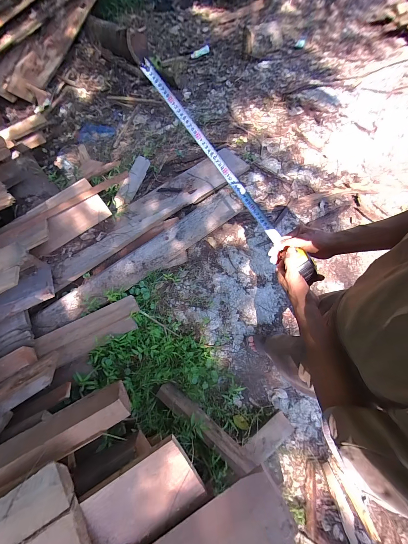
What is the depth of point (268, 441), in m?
1.03
